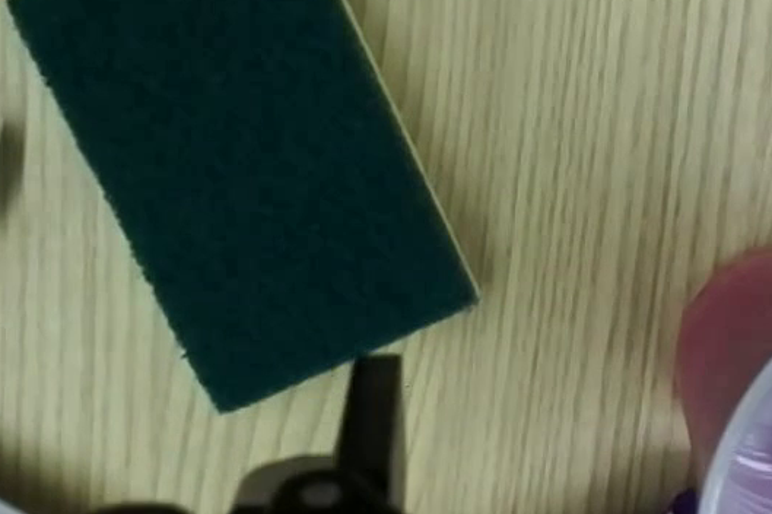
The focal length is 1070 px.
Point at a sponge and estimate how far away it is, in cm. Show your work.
Position in the image: (191, 35)
Endpoints: (113, 206), (379, 80)
Size in pixels = √((379 − 113)² + (206 − 80)²) = 294 px
Real size ≈ 6.9 cm
Distance from the camera = focal length × real size / size in pixels = 1070 × 6.9 / 294 = 25.1 cm
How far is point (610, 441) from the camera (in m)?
0.277
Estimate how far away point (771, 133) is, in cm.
26.4
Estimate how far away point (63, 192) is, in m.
0.268
